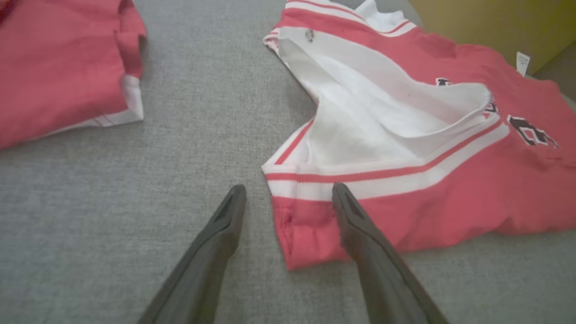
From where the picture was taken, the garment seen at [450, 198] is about 4.8in away.
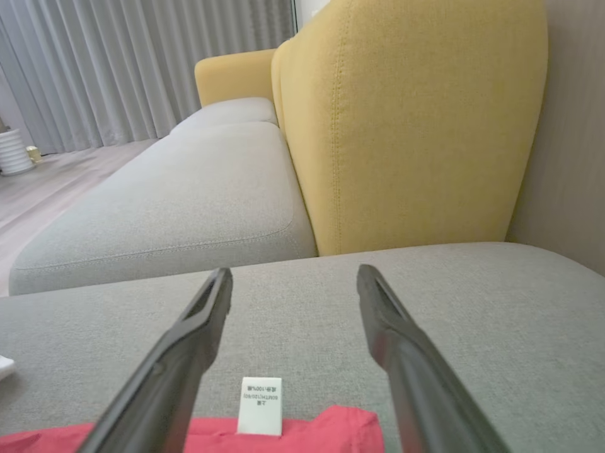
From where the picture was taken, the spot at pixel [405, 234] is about 18.8in away.
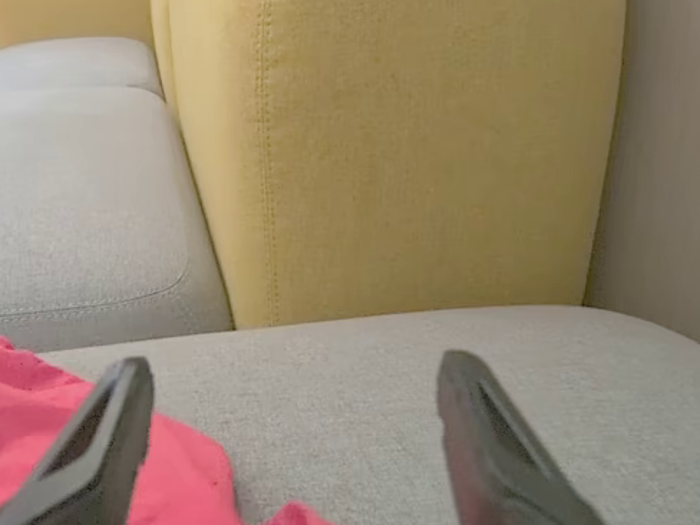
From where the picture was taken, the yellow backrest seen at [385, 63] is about 20.0in away.
